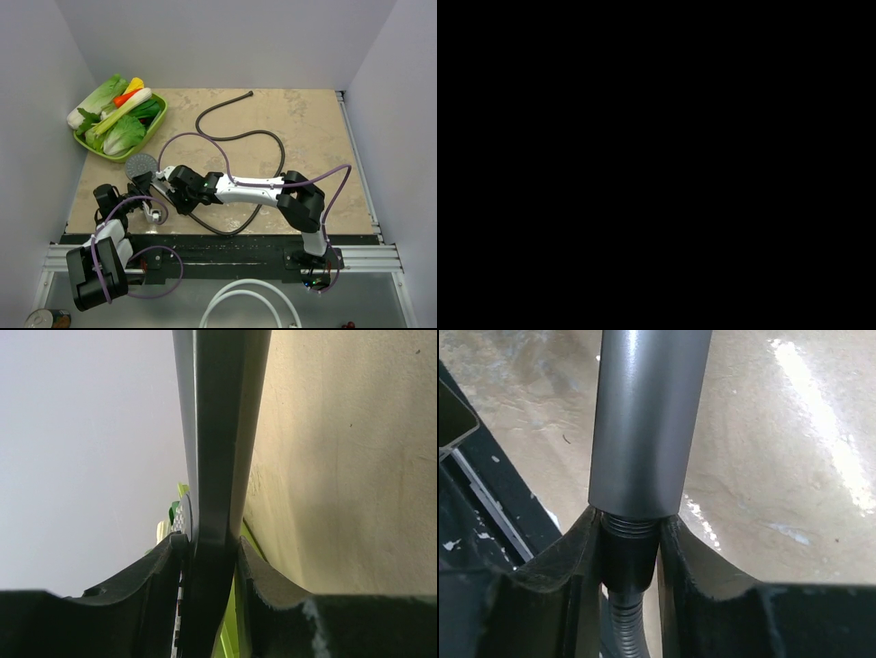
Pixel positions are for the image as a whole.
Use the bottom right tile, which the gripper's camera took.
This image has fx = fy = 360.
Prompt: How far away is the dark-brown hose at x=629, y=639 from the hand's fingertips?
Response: Around 1.9 in

